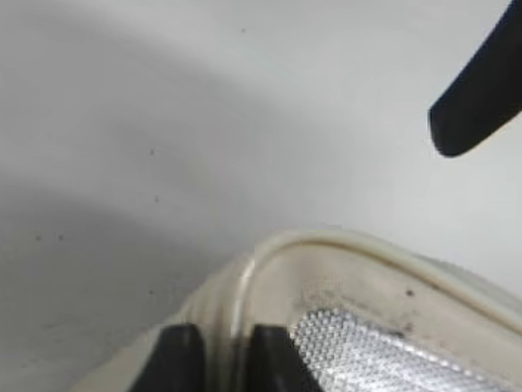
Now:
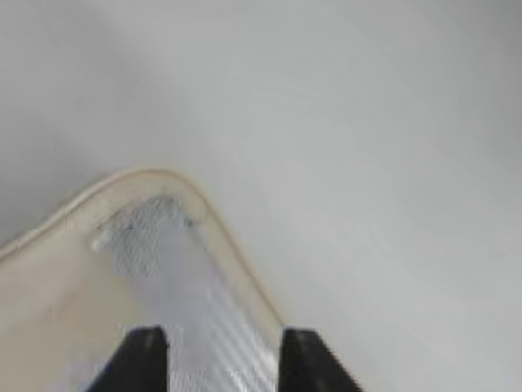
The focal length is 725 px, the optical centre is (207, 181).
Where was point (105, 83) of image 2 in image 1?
[82, 53]
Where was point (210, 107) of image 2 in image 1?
[244, 28]
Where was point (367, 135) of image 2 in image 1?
out of view
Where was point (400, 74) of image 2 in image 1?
out of view
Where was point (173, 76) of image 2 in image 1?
[172, 1]
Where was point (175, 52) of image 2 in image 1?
out of view
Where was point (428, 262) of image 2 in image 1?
out of view
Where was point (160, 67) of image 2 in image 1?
out of view
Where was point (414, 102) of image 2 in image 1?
out of view
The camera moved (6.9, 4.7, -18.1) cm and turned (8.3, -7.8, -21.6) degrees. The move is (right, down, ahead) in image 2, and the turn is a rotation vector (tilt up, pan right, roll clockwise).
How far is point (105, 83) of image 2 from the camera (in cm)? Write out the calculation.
Match in image 1: (82, 53)
Lens distortion: small
Corrected for the turn = (82, 53) rotated by (-8.3, 7.8, 21.6) degrees = (216, 140)
Disparity in x = 216 - 105 = 111 px
Pixels from centre = 216 - 207 = 9 px
Depth = (focal length · move right - pixels from centre · move ahead) / disparity = (725 · 6.9 - 9 · (-18.1)) / 111 = (5002.5 - (-162.9)) / 111 = 5165.4 / 111 = 46.5 cm
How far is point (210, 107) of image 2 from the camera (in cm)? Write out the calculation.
Match in image 1: (244, 28)
Lens distortion: small
Corrected for the turn = (244, 28) rotated by (-8.3, 7.8, 21.6) degrees = (375, 174)
Disparity in x = 375 - 210 = 165 px
Pixels from centre = 375 - 207 = 168 px
Depth = (focal length · move right - pixels from centre · move ahead) / disparity = (725 · 6.9 - 168 · (-18.1)) / 165 = (5002.5 - (-3040.8)) / 165 = 8043.3 / 165 = 48.7 cm
